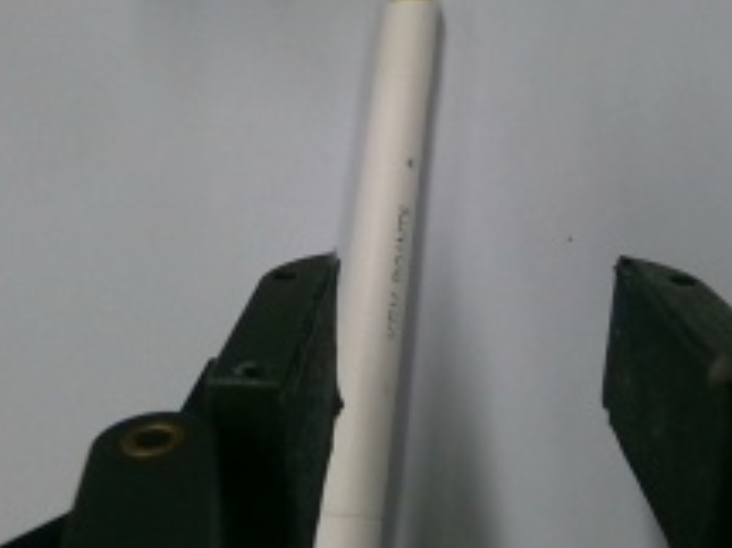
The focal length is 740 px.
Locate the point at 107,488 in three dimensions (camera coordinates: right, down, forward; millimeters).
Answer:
(-21, 18, 62)

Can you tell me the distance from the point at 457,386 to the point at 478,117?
62 millimetres

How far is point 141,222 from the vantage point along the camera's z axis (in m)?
0.171

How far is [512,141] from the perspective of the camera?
0.165 m

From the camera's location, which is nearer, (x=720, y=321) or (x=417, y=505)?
(x=720, y=321)

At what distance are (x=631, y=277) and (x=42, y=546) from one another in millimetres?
71

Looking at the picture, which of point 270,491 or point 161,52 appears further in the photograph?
point 161,52

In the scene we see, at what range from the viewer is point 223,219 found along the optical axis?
0.168 m

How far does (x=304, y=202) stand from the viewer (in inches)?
6.56

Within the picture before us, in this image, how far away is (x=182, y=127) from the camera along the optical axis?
0.178 metres

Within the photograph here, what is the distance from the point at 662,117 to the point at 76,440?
144mm

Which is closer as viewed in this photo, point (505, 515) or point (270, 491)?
point (270, 491)

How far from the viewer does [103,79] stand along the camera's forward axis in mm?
185

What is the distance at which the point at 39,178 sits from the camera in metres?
0.178

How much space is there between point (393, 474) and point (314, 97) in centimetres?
8.9

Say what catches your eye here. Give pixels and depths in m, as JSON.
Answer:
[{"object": "pen", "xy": [389, 311], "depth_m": 0.144}]

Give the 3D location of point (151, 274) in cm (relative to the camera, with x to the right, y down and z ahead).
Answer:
(-4.7, 0.0, 16.6)

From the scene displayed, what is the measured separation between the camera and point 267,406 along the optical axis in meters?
0.071
